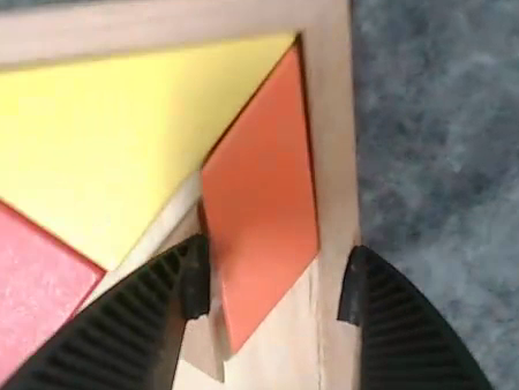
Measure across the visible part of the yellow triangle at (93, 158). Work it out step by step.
Actual size ~ 5.2 cm
Edges: (81, 60), (108, 269)
Size in the image = sqrt((108 - 81)**2 + (269 - 60)**2) = 211 px
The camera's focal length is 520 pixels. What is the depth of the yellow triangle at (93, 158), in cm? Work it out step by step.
Distance from the camera = focal length * actual size / size in the image = 520 * 5.2 / 211 = 12.8 cm
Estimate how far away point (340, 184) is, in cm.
12.2
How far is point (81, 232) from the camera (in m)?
0.130
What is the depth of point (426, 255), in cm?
13.4
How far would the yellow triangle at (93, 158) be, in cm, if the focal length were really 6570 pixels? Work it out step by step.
Distance from the camera = focal length * actual size / size in the image = 6570 * 5.2 / 211 = 161.9 cm
